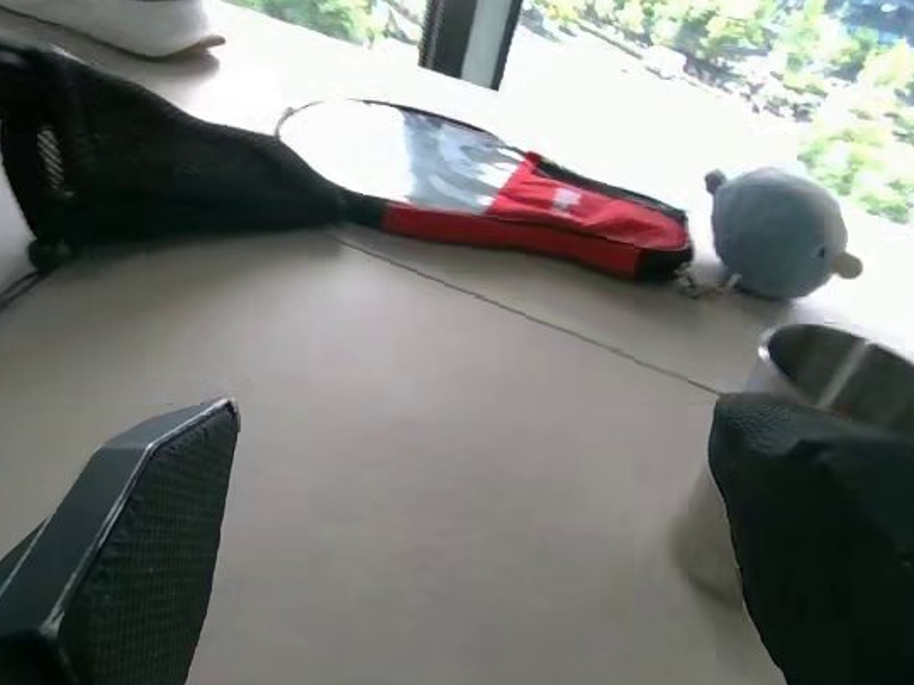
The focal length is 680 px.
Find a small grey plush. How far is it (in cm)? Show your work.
Location: (777, 233)
Endpoints: (776, 166), (793, 299)
Apparent size = √((793 - 776)² + (299 - 166)²) = 134 px
Physical size ≈ 7.7 cm
Distance = focal length · physical size / apparent size = 680 · 7.7 / 134 = 39.1 cm
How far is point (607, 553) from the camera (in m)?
0.228
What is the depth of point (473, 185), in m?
0.406
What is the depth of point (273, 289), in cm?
30.9
